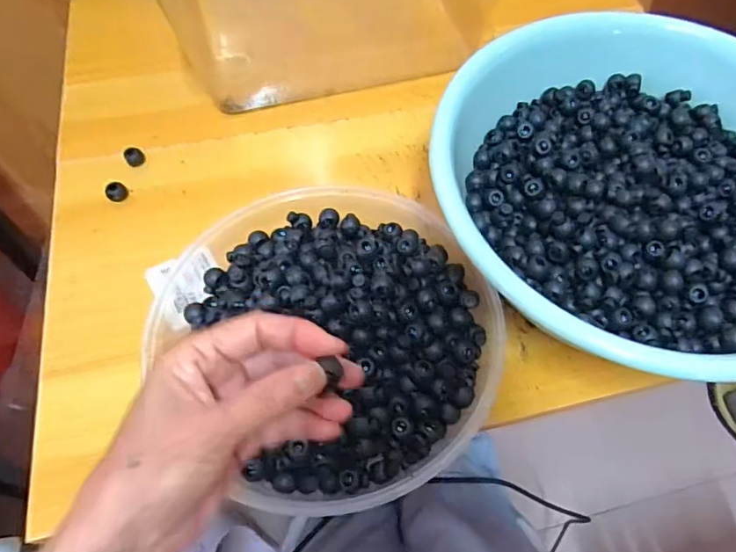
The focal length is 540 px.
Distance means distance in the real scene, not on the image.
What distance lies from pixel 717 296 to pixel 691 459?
609mm

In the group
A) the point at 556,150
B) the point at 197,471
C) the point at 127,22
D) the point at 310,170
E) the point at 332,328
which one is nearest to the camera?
the point at 197,471

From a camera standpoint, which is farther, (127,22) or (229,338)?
(127,22)

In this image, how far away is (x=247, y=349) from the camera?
26.0cm

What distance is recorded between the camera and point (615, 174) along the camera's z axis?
1.276ft

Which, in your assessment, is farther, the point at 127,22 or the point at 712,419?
the point at 712,419

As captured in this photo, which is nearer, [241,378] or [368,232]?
[241,378]

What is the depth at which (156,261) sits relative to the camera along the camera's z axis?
43.9cm

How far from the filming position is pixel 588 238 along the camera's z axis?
0.355 m

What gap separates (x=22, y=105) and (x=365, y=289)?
0.652 m

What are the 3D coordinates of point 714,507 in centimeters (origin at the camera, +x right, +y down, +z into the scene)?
(54.1, 36.2, 78.9)

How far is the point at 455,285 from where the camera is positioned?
37.2 centimetres

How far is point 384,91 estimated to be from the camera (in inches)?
20.51

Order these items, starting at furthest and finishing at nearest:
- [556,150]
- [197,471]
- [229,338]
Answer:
[556,150]
[229,338]
[197,471]

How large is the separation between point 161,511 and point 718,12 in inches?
40.28

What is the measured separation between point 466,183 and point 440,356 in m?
0.138

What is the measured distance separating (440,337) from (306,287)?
0.095m

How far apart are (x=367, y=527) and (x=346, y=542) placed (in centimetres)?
3.7

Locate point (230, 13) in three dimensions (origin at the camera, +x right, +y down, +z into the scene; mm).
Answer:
(-145, -283, 602)

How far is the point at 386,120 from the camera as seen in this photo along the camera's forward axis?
503 millimetres

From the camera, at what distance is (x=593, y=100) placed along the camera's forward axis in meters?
0.438

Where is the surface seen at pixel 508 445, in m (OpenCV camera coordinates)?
(0.225, 0.269, 0.835)

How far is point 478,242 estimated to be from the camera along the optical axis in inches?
12.57
